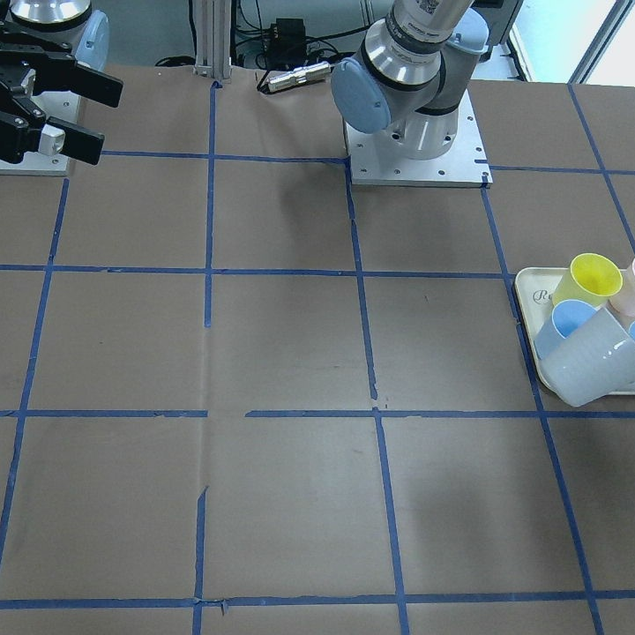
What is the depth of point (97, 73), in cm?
47.7
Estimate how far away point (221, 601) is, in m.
0.735
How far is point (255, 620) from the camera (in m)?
0.721
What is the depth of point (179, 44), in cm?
222.9
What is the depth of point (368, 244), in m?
1.007
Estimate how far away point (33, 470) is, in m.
0.800
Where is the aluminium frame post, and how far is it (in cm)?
(213, 59), 116.0 cm
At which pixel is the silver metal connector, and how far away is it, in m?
(302, 74), 1.172 m
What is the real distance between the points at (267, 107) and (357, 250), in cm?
35.4
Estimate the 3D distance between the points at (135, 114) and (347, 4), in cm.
161.4
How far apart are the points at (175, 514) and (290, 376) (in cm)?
24.9
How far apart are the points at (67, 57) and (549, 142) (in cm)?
98.1
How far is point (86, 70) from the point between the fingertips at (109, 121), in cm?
5.3
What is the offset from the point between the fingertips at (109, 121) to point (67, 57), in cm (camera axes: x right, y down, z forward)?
-3.6, -5.4, 1.5
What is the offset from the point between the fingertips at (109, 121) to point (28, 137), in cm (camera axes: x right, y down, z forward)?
-3.7, 3.1, -6.4
